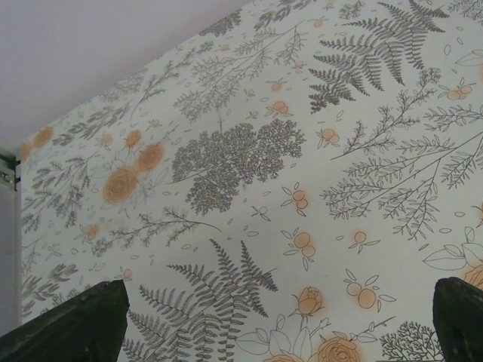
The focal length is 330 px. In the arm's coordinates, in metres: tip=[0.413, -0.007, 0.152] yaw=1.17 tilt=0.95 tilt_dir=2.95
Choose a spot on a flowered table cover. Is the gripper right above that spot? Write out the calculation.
Flowered table cover: at (327, 162)
Spot straight below the gripper: (339, 328)
Gap right in the picture ≈ 0.002 m
Gap up in the picture ≈ 0.126 m
Picture right, in the arm's axes = (cos(yaw), sin(yaw)) = (cos(1.17), sin(1.17)) = (0.390, 0.921)
Picture up, in the arm's axes = (-sin(yaw), cos(yaw)) = (-0.921, 0.390)
Move = gap right × picture right + gap up × picture up = 0.002 × (0.390, 0.921) + 0.126 × (-0.921, 0.390) = (-0.115, 0.051) m
Target = tip + move = (0.413, -0.007) + (-0.115, 0.051) = (0.298, 0.044) m
Distance to move = √((-0.115)² + 0.051²) = 0.126 m
Lined up (within 0.02 m)? 0.126 ≥ 0.02, so no
